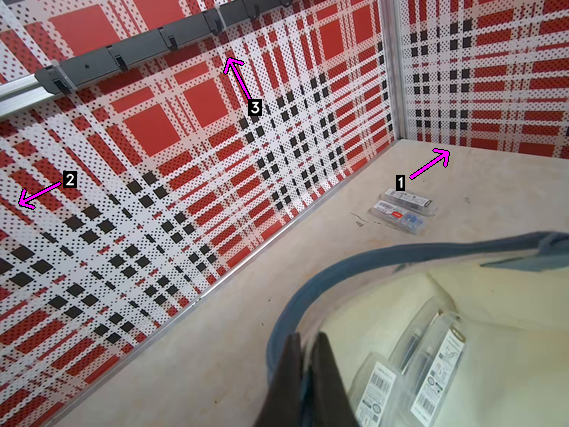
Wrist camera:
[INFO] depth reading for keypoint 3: 52 cm
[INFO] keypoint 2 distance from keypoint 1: 93 cm
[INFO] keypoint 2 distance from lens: 42 cm
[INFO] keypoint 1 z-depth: 64 cm
